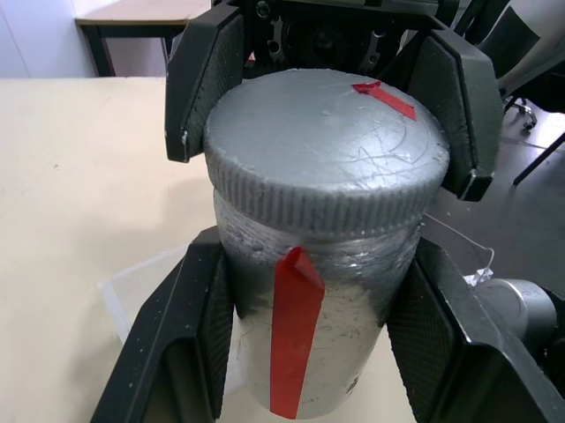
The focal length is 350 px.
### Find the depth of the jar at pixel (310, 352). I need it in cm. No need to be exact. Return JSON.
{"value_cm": 8}

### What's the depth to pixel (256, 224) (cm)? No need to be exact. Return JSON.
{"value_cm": 6}

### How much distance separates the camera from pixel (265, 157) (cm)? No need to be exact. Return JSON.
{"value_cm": 6}

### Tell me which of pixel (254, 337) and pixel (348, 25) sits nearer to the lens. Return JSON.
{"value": "pixel (254, 337)"}

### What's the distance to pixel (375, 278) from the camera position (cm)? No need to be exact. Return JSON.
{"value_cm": 7}

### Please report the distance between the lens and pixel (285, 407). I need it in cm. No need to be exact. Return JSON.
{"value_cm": 9}

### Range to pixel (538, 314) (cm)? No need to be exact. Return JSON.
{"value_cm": 32}

